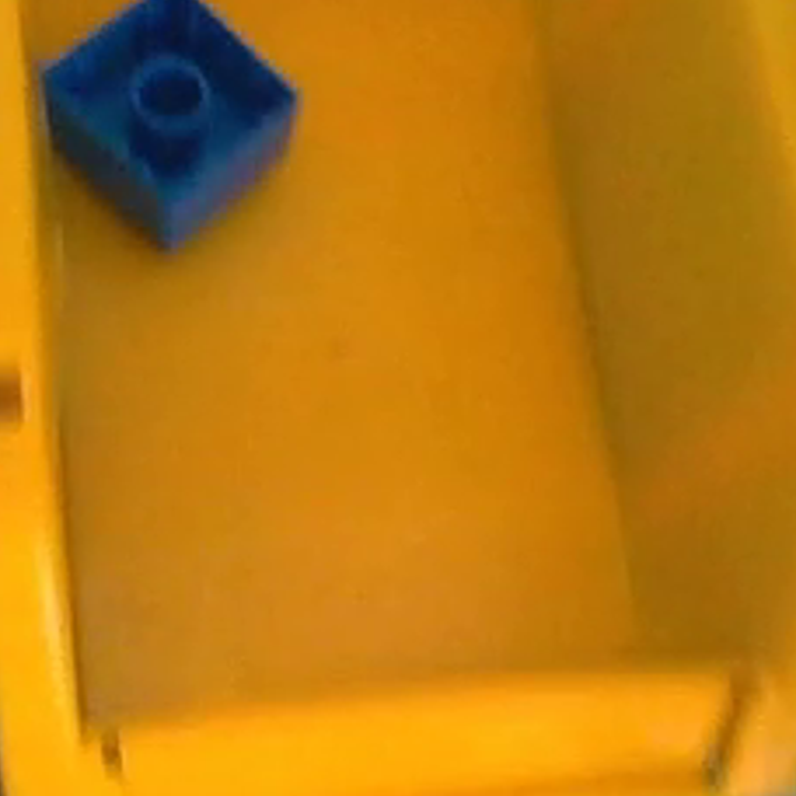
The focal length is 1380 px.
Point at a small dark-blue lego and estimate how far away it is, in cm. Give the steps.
Pixel: (169, 109)
Opposite edges: (89, 35), (242, 188)
Size in pixels = √((242 - 89)² + (188 - 35)²) = 216 px
Physical size ≈ 3.5 cm
Distance from the camera = focal length × physical size / size in pixels = 1380 × 3.5 / 216 = 22.4 cm
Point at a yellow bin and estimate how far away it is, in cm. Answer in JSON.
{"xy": [459, 494], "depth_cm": 24.6}
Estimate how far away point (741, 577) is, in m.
0.209
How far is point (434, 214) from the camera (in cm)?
25.8
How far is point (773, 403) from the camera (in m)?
0.196
